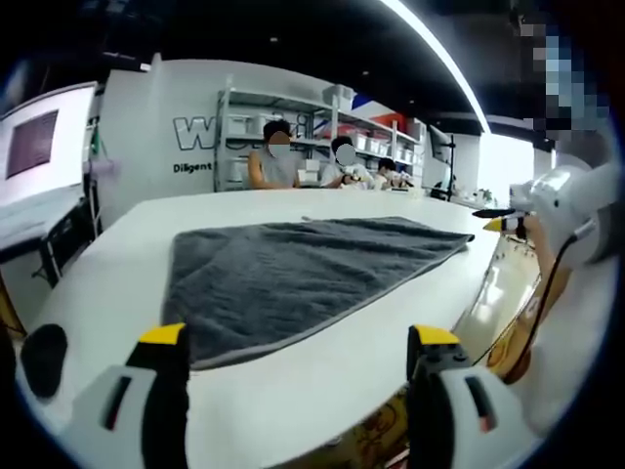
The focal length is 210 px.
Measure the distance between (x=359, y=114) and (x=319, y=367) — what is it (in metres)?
4.365

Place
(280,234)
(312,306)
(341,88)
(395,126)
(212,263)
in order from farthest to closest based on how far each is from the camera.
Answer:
1. (395,126)
2. (341,88)
3. (280,234)
4. (212,263)
5. (312,306)

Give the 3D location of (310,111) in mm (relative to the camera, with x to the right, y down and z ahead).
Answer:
(26, -1780, 2596)

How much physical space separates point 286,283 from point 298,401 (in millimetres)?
155

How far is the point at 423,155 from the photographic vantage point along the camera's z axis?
4.685 meters

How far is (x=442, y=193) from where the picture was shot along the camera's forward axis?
208.4cm

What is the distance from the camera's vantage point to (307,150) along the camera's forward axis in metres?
2.866

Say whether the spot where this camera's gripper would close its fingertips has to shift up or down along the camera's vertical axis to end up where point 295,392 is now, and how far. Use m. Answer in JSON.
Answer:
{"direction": "down", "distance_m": 0.067}

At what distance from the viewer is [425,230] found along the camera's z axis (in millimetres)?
513

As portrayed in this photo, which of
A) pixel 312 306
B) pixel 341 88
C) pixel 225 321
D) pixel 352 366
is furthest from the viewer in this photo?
pixel 341 88

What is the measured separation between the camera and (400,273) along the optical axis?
0.973 feet

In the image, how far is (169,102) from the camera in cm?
173.8

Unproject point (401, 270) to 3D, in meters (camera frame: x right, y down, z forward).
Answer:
(0.150, 0.056, 0.304)

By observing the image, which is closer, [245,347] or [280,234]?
[245,347]

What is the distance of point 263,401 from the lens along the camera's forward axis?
0.362 ft

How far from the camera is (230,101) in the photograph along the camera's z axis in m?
2.072

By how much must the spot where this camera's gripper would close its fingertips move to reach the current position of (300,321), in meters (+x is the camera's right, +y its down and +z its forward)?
(-0.005, 0.037, 0.072)

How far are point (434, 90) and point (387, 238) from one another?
4866 millimetres

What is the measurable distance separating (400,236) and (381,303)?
286 mm

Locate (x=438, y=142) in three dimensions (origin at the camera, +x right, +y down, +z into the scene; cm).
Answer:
(145.2, -103.5, 177.8)

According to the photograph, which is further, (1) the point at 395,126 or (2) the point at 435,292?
(1) the point at 395,126

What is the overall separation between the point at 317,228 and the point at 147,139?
2.618 meters

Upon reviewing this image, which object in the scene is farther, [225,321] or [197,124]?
[197,124]

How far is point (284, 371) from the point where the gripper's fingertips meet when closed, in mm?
64

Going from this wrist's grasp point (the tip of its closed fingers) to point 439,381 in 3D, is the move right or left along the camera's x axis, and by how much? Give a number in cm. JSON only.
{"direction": "right", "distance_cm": 5.1}

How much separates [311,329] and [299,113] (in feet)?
10.086

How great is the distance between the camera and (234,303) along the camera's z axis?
209 mm
